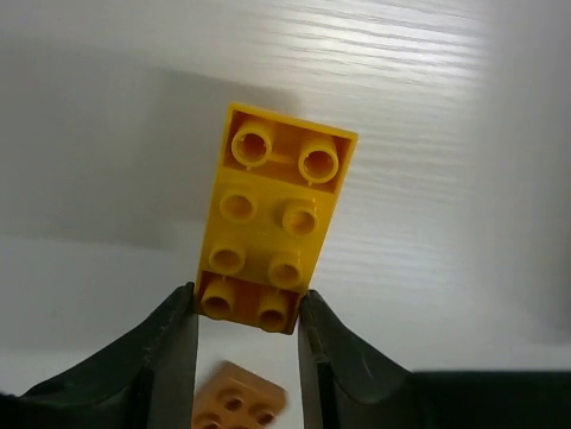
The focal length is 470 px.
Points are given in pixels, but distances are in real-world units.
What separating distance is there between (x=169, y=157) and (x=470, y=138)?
10.1 centimetres

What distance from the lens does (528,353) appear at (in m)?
0.209

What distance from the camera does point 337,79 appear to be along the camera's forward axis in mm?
146

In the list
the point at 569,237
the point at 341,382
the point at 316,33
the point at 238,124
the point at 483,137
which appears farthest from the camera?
the point at 569,237

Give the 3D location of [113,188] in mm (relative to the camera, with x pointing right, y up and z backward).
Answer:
(-56, 8, -149)

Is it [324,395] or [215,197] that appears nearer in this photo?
[324,395]

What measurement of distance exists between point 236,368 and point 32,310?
0.080 meters

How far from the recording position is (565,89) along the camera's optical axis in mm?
158

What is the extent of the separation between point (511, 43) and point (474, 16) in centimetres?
1.6

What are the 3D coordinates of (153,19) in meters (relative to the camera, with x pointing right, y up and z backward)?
(-0.037, 0.054, -0.131)

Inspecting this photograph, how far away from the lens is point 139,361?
0.084 m

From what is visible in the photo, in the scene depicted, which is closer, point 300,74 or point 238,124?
point 238,124

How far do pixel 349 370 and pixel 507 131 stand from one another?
11.8 cm

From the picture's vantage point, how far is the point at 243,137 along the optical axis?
11.7 centimetres

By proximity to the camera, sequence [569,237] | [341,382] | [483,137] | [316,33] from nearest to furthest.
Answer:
[341,382] → [316,33] → [483,137] → [569,237]

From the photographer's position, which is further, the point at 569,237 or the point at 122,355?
the point at 569,237

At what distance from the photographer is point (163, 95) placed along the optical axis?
5.50 inches

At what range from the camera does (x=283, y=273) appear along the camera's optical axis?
0.131 meters

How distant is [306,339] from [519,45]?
0.115m

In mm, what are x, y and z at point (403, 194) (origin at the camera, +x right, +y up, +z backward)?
(41, 7, -166)

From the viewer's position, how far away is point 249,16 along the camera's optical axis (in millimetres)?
135

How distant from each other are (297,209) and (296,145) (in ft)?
0.054

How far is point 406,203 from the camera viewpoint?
0.551 ft
